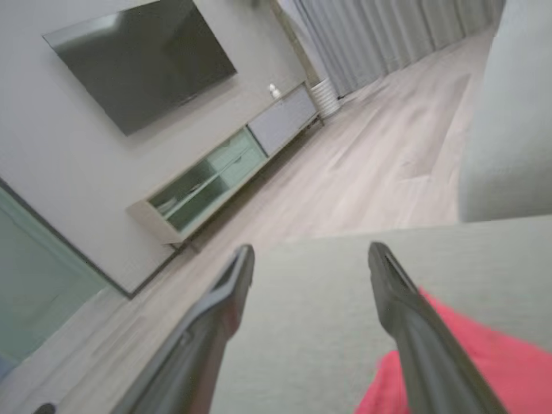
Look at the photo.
1. What's the camera depth reading for the surface at (334, 229)?
I'd estimate 1.20 meters.
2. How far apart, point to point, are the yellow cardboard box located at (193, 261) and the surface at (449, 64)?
I don't see the yellow cardboard box anywhere in the frame.
3. Could you work out the distance between the surface at (503, 375) and the surface at (447, 151)?
approx 1.24 meters
